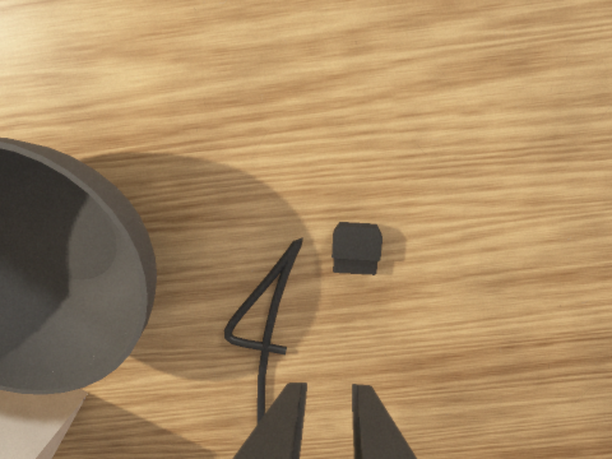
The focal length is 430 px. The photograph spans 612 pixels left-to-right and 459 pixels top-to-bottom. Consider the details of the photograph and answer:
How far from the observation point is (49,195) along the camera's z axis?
0.266 metres

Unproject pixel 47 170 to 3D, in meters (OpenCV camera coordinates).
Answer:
(-0.143, -0.033, 0.253)

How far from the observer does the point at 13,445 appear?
0.268 metres

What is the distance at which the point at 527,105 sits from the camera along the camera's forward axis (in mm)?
229

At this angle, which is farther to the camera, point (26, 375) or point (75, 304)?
point (75, 304)

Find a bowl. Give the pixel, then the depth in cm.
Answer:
(33,267), 28.3 cm

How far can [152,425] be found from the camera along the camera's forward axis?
0.327 meters

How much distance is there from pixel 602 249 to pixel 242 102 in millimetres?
234

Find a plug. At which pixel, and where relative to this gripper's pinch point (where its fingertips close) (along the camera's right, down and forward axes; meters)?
[356,247], offset (0.022, -0.045, 0.102)

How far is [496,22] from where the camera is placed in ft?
0.711

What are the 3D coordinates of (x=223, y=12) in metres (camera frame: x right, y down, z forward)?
(-0.042, -0.113, 0.228)

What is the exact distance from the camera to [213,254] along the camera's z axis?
27.5 centimetres

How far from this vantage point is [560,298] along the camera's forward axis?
26.6cm

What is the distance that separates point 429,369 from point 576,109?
188 millimetres

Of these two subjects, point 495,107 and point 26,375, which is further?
point 26,375

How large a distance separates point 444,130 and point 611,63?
94 millimetres

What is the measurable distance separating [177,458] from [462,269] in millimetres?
256

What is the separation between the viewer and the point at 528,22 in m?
0.215
